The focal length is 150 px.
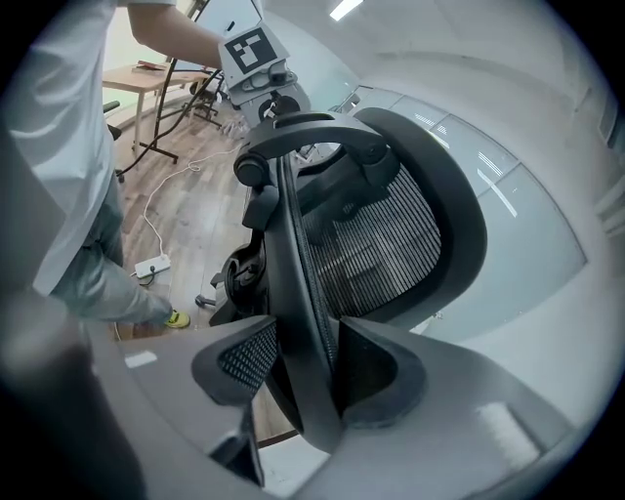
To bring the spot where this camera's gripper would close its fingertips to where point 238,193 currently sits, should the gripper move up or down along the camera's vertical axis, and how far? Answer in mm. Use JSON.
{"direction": "up", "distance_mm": 756}

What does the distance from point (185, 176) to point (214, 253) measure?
42.56 inches

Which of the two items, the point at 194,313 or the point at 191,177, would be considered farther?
the point at 191,177

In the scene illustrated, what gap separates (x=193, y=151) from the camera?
155.9 cm

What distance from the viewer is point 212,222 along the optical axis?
4.409 feet

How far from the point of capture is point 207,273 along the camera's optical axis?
3.616ft

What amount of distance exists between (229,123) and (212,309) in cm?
315.9

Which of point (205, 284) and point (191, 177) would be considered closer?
point (205, 284)

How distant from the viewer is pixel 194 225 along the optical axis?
120.6 cm

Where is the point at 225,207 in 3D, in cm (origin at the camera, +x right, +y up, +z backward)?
(-98.6, 45.9, -152.3)

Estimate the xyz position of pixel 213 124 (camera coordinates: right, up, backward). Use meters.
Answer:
(-1.964, 2.471, -2.122)

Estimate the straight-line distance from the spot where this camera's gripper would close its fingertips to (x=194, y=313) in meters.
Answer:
1.263

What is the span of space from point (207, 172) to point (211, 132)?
1.279 meters

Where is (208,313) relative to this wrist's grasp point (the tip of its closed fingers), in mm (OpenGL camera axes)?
(-794, -464, -854)

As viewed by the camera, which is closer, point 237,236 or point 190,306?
point 190,306

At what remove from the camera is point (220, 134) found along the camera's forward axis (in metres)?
2.115

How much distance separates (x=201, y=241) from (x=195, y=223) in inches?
8.65

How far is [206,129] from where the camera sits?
6.346 ft

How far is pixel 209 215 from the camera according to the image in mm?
1353

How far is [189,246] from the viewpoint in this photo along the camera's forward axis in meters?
1.095

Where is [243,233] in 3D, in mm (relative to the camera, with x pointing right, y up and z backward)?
(-742, 151, -1534)

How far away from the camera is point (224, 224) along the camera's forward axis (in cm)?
142.5

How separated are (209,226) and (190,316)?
86.3 cm

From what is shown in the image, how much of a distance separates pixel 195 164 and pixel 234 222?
105.2cm
